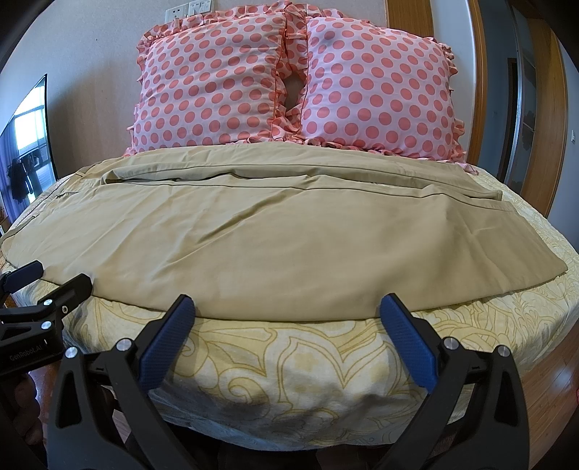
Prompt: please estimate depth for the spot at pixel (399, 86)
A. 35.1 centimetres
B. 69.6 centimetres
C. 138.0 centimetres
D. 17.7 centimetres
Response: A.

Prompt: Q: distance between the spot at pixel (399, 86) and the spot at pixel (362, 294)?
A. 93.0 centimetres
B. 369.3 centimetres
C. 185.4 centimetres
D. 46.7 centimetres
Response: D.

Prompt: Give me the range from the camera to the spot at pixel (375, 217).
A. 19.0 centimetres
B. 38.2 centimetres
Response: A.

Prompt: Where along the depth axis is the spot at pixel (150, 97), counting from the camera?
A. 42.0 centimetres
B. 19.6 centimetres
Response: A.

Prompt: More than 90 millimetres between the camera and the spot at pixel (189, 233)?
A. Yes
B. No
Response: A.

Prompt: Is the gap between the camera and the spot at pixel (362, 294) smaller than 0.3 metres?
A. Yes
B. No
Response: A.

